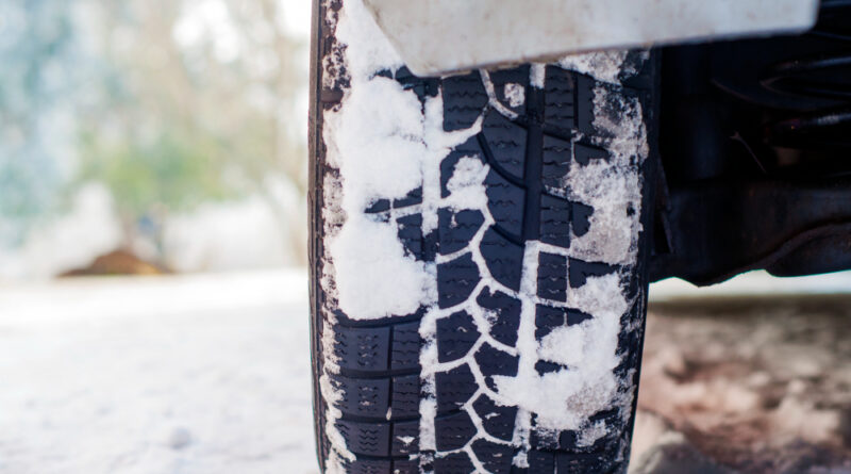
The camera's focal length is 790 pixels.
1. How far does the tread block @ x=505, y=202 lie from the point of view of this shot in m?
Approximately 0.446 metres.
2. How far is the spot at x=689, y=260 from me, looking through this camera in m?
Somewhere near 0.557 metres.
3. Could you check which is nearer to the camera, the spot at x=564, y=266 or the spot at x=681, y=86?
I'd say the spot at x=564, y=266.
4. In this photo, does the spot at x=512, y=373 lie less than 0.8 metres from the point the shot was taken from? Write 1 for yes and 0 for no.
1
